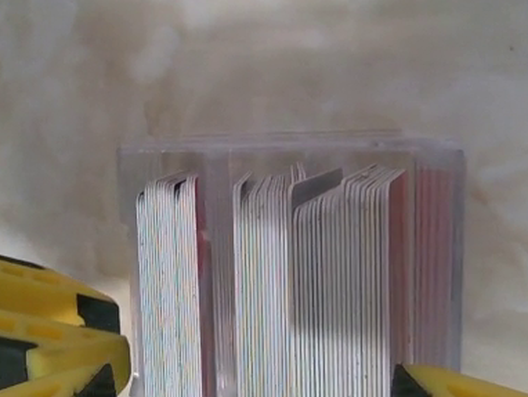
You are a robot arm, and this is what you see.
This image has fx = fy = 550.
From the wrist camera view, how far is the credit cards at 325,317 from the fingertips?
1.0 in

